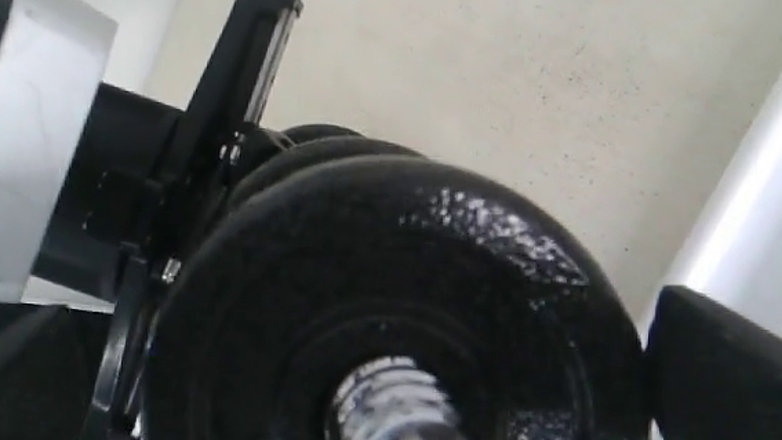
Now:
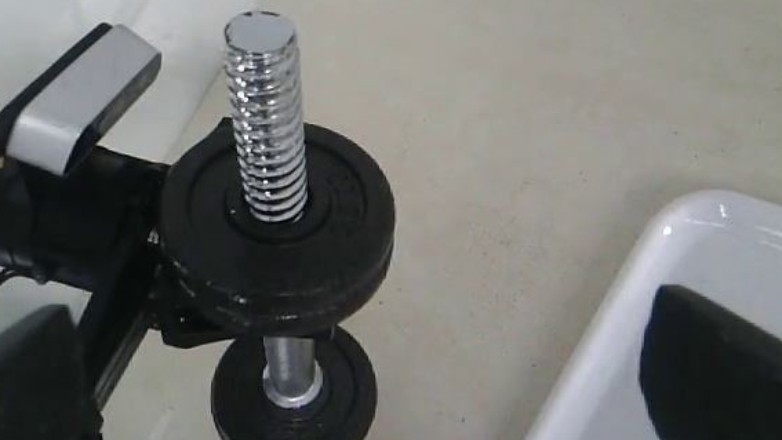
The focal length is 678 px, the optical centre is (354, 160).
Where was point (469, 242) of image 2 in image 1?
[522, 84]
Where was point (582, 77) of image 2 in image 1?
out of view
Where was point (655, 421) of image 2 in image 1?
on the gripper
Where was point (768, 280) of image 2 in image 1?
out of view
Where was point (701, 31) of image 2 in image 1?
out of view
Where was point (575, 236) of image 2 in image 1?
[683, 57]
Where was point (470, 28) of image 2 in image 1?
out of view
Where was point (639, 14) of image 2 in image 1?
out of view
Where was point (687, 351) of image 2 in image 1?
on the gripper
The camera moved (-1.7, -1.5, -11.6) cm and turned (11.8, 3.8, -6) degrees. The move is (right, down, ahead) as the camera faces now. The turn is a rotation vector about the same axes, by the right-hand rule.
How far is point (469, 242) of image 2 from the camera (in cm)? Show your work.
Match in image 1: (522, 84)
Lens distortion: small
Corrected for the turn = (522, 84) rotated by (-11.8, -3.8, 6) degrees = (475, 239)
Shift in x = 475 − 469 = 6 px, too small to triangulate
Estimated depth ≈ 44.3 cm
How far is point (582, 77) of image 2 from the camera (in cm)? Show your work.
Match in image 1: out of view, so can't triangulate
Estimated depth ≈ 43.8 cm
